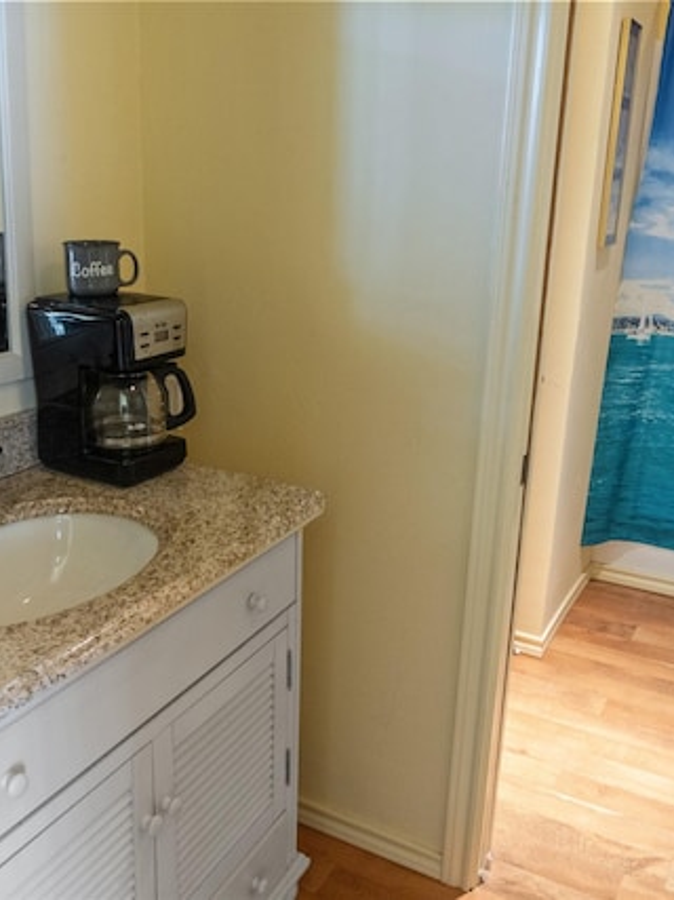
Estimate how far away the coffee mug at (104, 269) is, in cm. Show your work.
Opposite edges: (65, 269), (140, 269)
Actual size ≈ 13.3 cm
Apparent size = 140 − 65 = 75 px
Focal length ≈ 910 px
Depth = focal length × actual size / apparent size = 910 × 13.3 / 75 = 161.4 cm
